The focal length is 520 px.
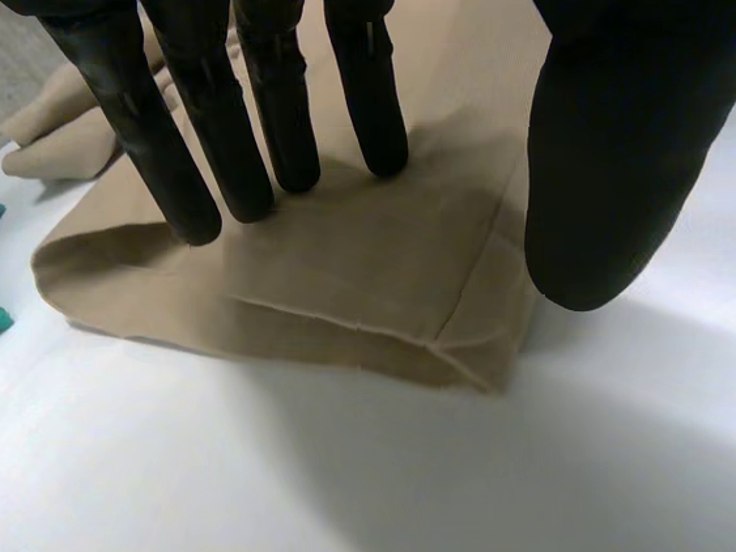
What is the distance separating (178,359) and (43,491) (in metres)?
0.059

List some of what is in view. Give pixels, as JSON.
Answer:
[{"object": "shorts", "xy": [330, 275]}]

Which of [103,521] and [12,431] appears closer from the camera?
[103,521]

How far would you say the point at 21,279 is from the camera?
285 mm

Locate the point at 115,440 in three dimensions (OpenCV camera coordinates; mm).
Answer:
(-85, 55, 170)

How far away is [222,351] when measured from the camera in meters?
0.177

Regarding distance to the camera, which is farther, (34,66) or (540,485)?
(34,66)

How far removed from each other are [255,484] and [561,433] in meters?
0.083

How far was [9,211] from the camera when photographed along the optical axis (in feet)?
1.278

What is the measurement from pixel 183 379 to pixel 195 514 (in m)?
0.048

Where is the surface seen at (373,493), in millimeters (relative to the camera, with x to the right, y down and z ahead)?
(1, 55, 129)

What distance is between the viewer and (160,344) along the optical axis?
0.636ft

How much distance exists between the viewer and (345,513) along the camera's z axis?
0.128 metres

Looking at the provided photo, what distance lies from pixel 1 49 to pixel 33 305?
52.7cm

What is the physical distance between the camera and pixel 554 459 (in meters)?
0.122

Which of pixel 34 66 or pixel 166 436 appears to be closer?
pixel 166 436

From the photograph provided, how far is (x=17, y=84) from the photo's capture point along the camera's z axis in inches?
24.54

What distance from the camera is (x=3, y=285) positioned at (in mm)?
291
